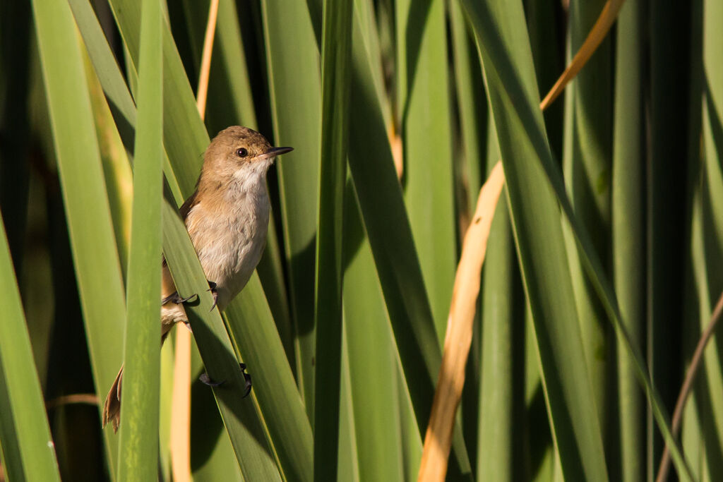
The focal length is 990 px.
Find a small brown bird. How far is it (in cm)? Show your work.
Pixel: (219, 228)
Opposite edges: (116, 429), (263, 137)
Size in pixels = sqrt((263 - 116)**2 + (429 - 137)**2) = 327 px
Real size ~ 12.5 cm
Distance = focal length * real size / size in pixels = 990 * 12.5 / 327 = 37.8 cm
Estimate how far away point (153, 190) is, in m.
0.235
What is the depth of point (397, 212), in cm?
29.1
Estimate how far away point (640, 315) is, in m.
0.363
